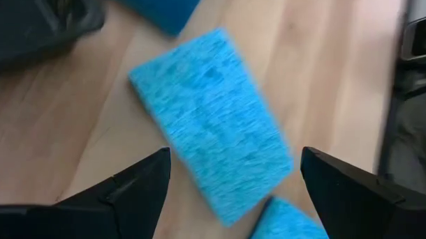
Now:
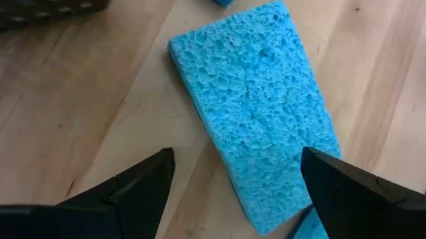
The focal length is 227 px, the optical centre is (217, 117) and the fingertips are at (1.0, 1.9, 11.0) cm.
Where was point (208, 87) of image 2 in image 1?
[164, 108]
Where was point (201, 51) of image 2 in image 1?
[155, 79]
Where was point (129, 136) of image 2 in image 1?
[102, 155]
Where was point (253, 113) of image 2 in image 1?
[204, 125]
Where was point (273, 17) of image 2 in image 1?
[213, 44]
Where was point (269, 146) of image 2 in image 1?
[222, 150]
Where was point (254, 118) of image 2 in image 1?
[206, 128]
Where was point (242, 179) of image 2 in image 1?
[202, 180]
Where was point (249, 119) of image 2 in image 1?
[201, 129]
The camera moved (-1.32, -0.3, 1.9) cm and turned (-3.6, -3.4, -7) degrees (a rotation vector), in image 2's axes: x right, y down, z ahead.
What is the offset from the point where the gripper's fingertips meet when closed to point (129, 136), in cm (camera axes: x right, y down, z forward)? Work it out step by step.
In image 1: (102, 155)
Lens distortion: small
Corrected for the turn = (102, 155) rotated by (3.6, 3.4, 7) degrees = (116, 127)
Disparity in x = 116 - 129 = -13 px
Pixels from centre = 116 - 217 = -101 px
Depth = (focal length * move right - pixels from centre * move ahead) / disparity = (227 * (-1.32) - (-101) * 1.9) / (-13) = (-299.64 - (-191.9)) / (-13) = -107.74 / (-13) = 8.3 cm
Right of the camera = (x - centre x) * depth / focal length = (129 - 217) * 8.3 / 227 = -3.2 cm
Down from the camera = (y - centre y) * depth / focal length = (136 - 117) * 8.3 / 227 = 0.7 cm
Offset = (right, down, depth) - fingertips = (-3.2, 0.7, 8.3) - (1.0, 1.9, 11.0) = (-4.2, -1.2, -2.7) cm
Between the fingers? no
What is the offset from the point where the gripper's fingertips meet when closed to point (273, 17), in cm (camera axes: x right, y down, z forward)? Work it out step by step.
In image 1: (213, 44)
Lens distortion: small
Corrected for the turn = (213, 44) rotated by (3.6, 3.4, 7) degrees = (237, 29)
Disparity in x = 237 - 273 = -36 px
Pixels from centre = 237 - 217 = 20 px
Depth = (focal length * move right - pixels from centre * move ahead) / disparity = (227 * (-1.32) - 20 * 1.9) / (-36) = (-299.64 - 38) / (-36) = -337.64 / (-36) = 9.4 cm
Right of the camera = (x - centre x) * depth / focal length = (273 - 217) * 9.4 / 227 = 2.3 cm
Down from the camera = (y - centre y) * depth / focal length = (17 - 117) * 9.4 / 227 = -4.1 cm
Offset = (right, down, depth) - fingertips = (2.3, -4.1, 9.4) - (1.0, 1.9, 11.0) = (1.3, -6.0, -1.6) cm
Between the fingers? no
